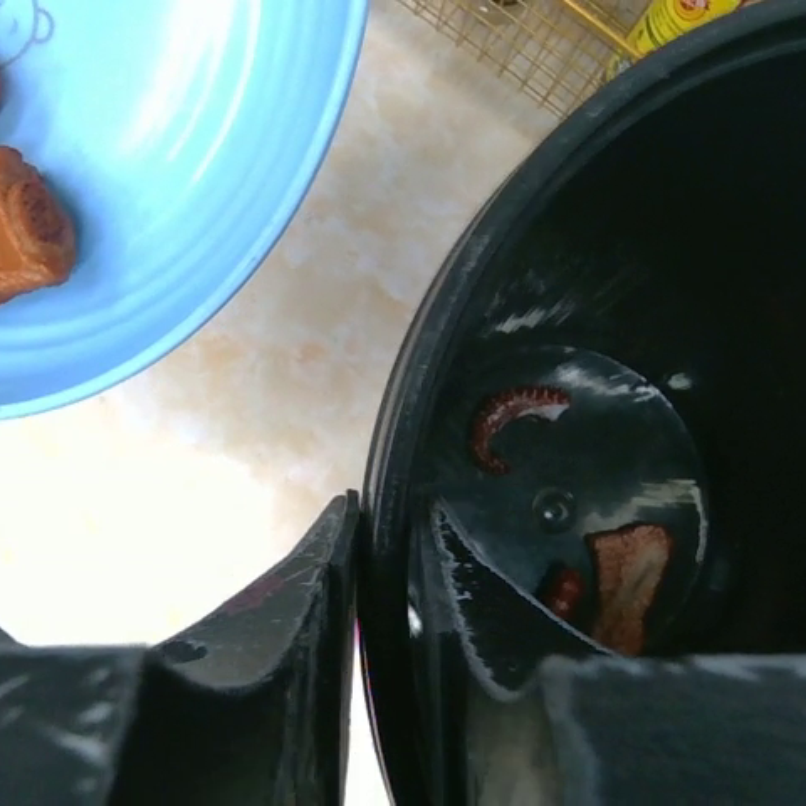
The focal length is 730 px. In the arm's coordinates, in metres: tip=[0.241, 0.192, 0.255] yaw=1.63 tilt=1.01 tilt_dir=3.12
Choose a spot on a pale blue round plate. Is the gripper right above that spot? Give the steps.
Pale blue round plate: at (173, 96)
Where the gripper would land: (389, 508)
Gap right in the picture ~ -0.048 m
Gap up in the picture ~ 0.090 m
Picture right, in the arm's axes = (cos(yaw), sin(yaw)) = (cos(1.63), sin(1.63)) = (-0.059, 0.998)
Picture up, in the arm's axes = (-sin(yaw), cos(yaw)) = (-0.998, -0.059)
Move = gap right * picture right + gap up * picture up = -0.048 * (-0.059, 0.998) + 0.090 * (-0.998, -0.059) = (-0.087, -0.053) m
Goal = tip + move = (0.241, 0.192) + (-0.087, -0.053) = (0.154, 0.139) m
Distance to move = sqrt((-0.087)**2 + (-0.053)**2) = 0.102 m
Lined up (within 0.02 m)? 0.102 >= 0.02, so no
